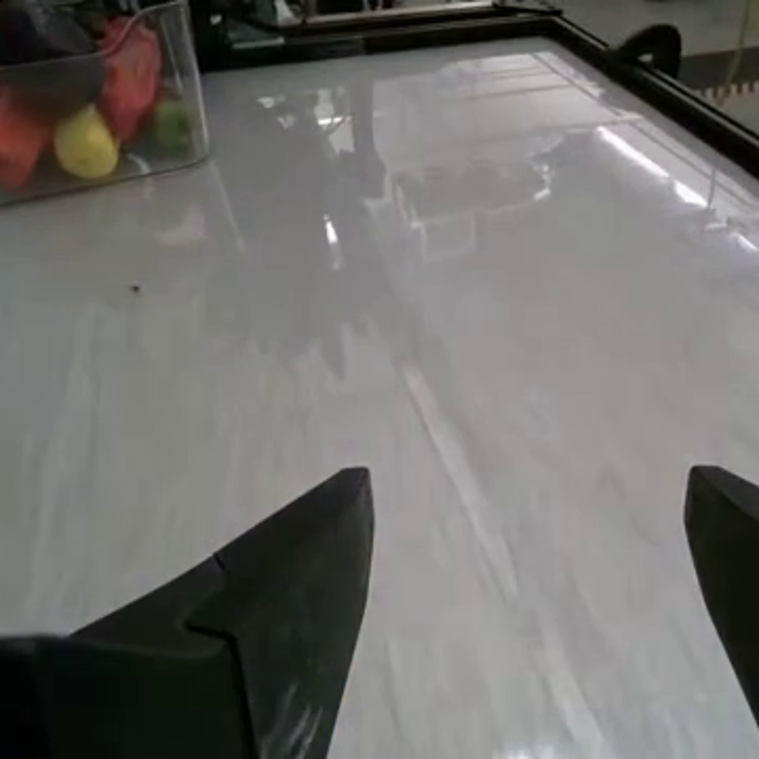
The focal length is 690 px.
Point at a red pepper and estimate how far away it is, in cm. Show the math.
Pixel: (127, 41)
Edge pixels: (107, 79), (159, 81)
Apparent span = sqrt((159 - 107)**2 + (81 - 79)**2) = 52 px
Actual span ~ 3.2 cm
Depth = focal length * actual span / apparent span = 690 * 3.2 / 52 = 42.5 cm
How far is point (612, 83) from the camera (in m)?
0.63
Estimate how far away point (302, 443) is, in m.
0.29
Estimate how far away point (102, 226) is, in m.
0.43
